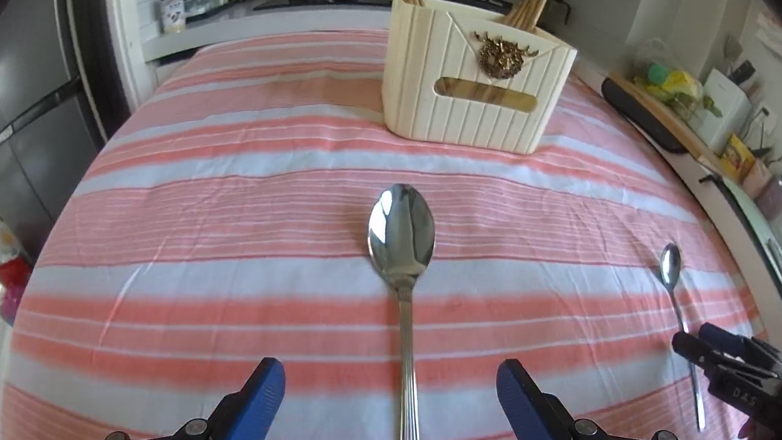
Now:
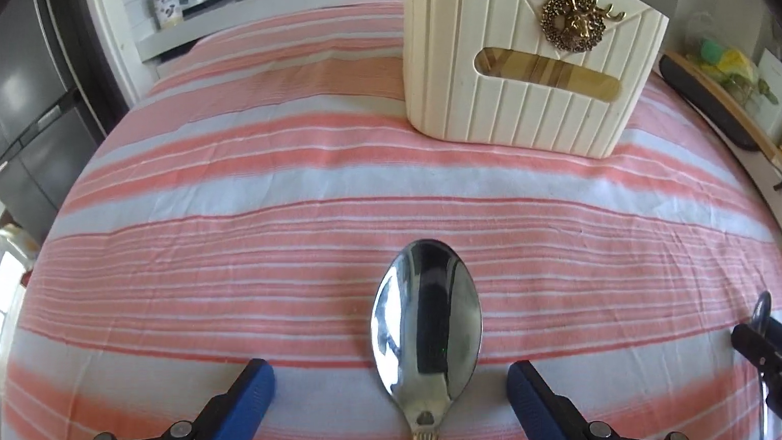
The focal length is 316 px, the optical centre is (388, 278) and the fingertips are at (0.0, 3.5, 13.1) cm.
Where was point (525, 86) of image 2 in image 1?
[467, 103]
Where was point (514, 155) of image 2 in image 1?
[459, 149]
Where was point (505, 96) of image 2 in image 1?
[453, 109]
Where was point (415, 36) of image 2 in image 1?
[395, 69]
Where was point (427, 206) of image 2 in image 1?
[399, 175]
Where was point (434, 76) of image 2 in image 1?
[407, 95]
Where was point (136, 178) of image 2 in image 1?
[175, 149]
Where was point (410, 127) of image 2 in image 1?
[387, 129]
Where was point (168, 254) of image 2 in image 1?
[214, 198]
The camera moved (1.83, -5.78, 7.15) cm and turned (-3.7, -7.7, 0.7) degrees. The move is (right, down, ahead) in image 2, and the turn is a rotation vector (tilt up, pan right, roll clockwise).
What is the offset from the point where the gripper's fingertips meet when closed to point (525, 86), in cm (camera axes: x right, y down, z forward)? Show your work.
Same point in image 1: (467, 103)
Lens distortion: large, but it has little effect on this depth
With the camera's turn undone = (467, 103) rotated by (3.7, 7.7, -0.7) degrees = (516, 65)
Shift in y = 65 − 86 = -21 px
Pixels from centre = 65 − 278 = -213 px
Depth = (focal length × move down − pixels from centre × move ahead) / shift = (316 × (-5.78) − (-213) × 7.15) / (-21) = (-1826.48 − (-1522.95)) / (-21) = -303.53 / (-21) = 14.5 cm
Right of the camera ≈ 7.8 cm
Down from the camera ≈ -11.1 cm
From the fingertips = (right, down, depth) − fingertips = (7.8, -11.1, 14.5) − (0.0, 3.5, 13.1) = (7.8, -14.6, 1.4) cm
If I closed now, would that point be between the fingertips? no
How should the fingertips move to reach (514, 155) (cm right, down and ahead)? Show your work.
Same point in image 1: (459, 149)
Lens distortion: large, but it has little effect on this depth
With the camera's turn undone = (459, 149) rotated by (3.7, 7.7, -0.7) degrees = (506, 117)
Shift in y = 117 − 155 = -38 px
Pixels from centre = 117 − 278 = -161 px
Depth = (focal length × move down − pixels from centre × move ahead) / shift = (316 × (-5.78) − (-161) × 7.15) / (-38) = (-1826.48 − (-1151.15)) / (-38) = -675.33 / (-38) = 17.8 cm
Right of the camera ≈ 8.0 cm
Down from the camera ≈ -7.9 cm
From the fingertips = (right, down, depth) − fingertips = (8.0, -7.9, 17.8) − (0.0, 3.5, 13.1) = (8.0, -11.4, 4.7) cm
If I closed now, would that point be between the fingertips? no
